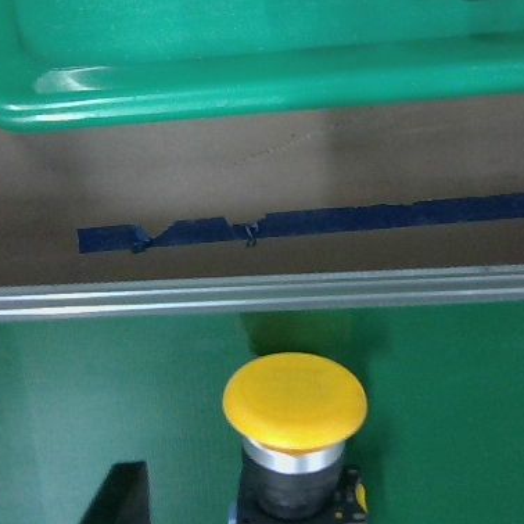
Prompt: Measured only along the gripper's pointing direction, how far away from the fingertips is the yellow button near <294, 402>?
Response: 2.8 centimeters.

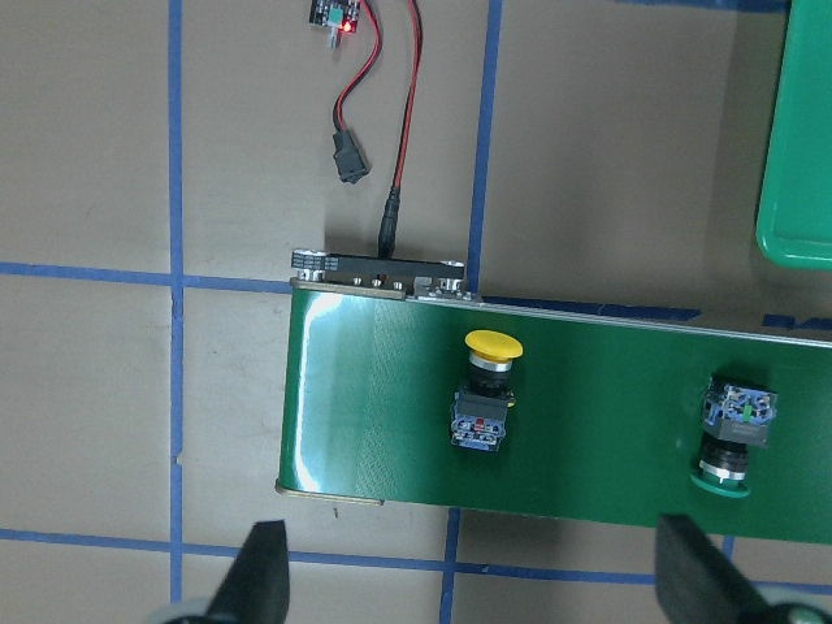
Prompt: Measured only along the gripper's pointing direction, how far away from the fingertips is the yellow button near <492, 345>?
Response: 24.8 centimeters.

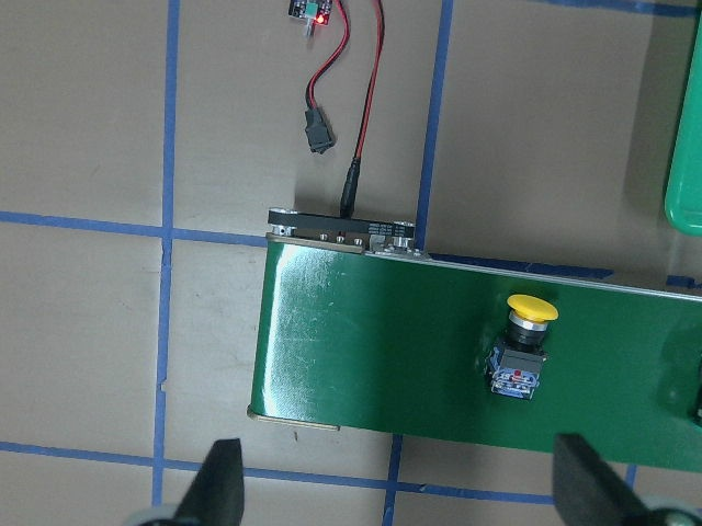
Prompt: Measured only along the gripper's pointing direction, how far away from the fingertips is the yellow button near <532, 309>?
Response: 23.1 centimeters.

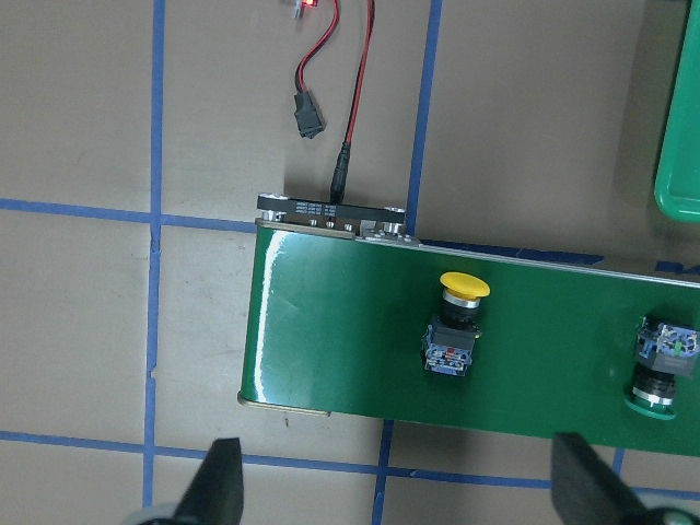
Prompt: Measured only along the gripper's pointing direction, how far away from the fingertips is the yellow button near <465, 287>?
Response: 23.6 centimeters.

